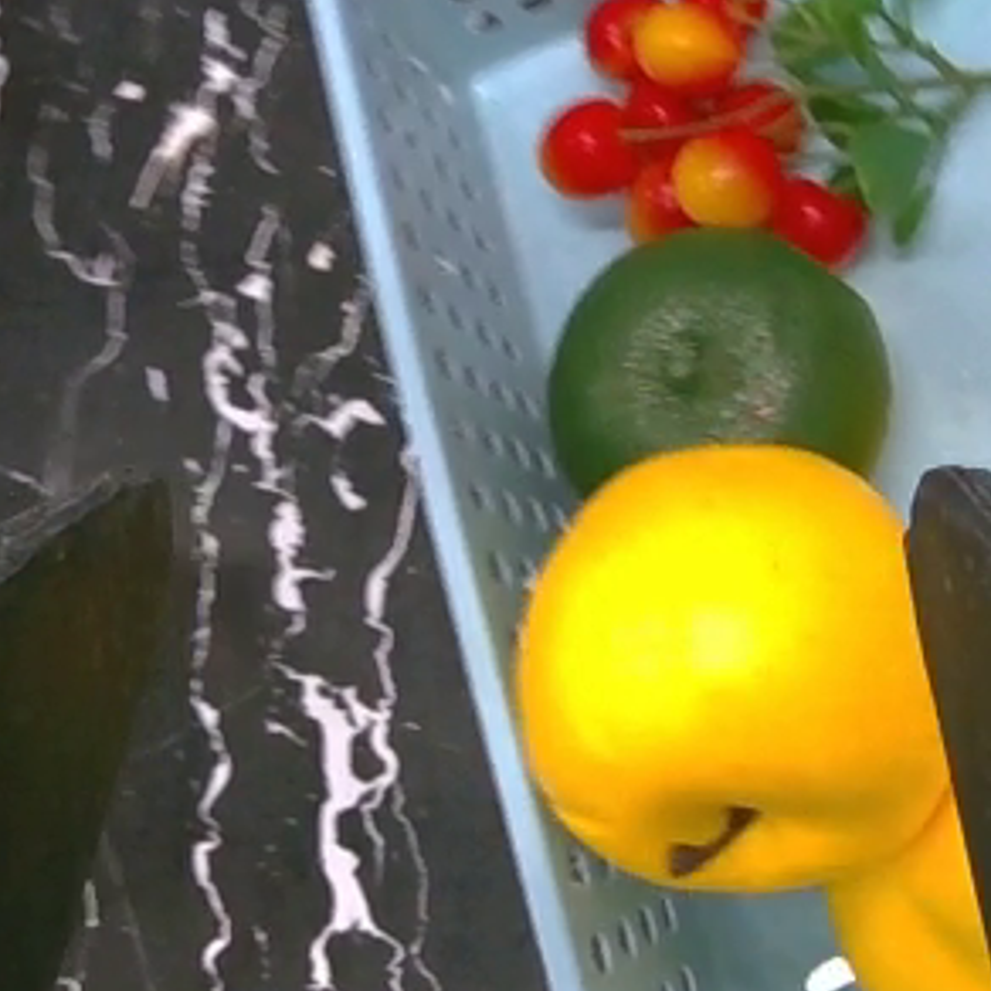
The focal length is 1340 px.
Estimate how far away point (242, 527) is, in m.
0.361
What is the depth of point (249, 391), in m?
0.372
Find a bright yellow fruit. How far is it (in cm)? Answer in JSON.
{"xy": [727, 704], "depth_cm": 20.7}
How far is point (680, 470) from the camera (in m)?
0.235
